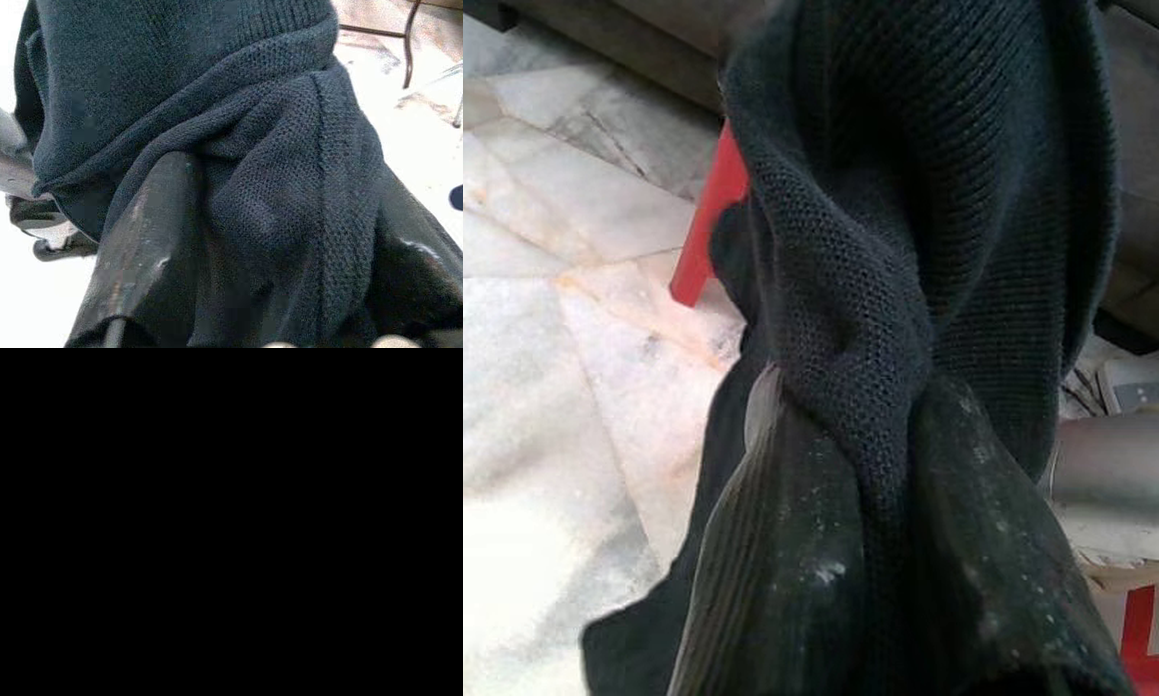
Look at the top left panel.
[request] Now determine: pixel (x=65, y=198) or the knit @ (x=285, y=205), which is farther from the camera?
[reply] pixel (x=65, y=198)
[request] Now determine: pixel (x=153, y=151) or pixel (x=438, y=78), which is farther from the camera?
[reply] pixel (x=438, y=78)
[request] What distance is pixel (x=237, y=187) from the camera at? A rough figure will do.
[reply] about 7 cm
